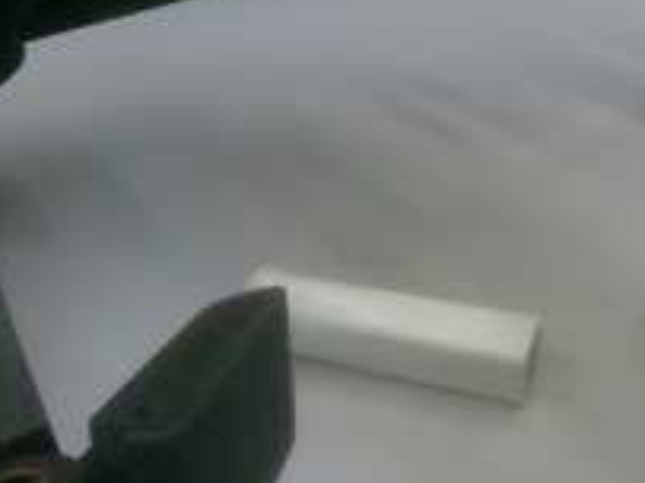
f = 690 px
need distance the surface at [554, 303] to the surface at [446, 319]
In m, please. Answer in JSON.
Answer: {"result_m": 0.048}
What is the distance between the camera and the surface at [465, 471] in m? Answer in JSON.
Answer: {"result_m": 0.179}
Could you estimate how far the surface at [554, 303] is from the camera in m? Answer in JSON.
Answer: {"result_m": 0.221}
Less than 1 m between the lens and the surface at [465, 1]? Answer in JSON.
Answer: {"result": true}
